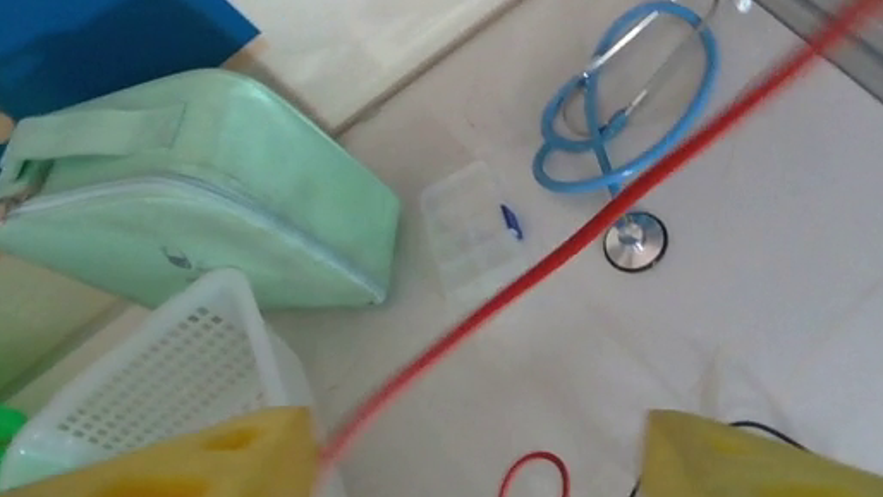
Which direction, right or left, would the blue stethoscope travel in this view if relocated to the gripper's other side? Left
Would panning the wrist camera slightly right bring the blue stethoscope nearer the image centre? Yes
The mint-green zip case at (148,186) lands on which side, left or right, if the image is flipped side-to-side? Right
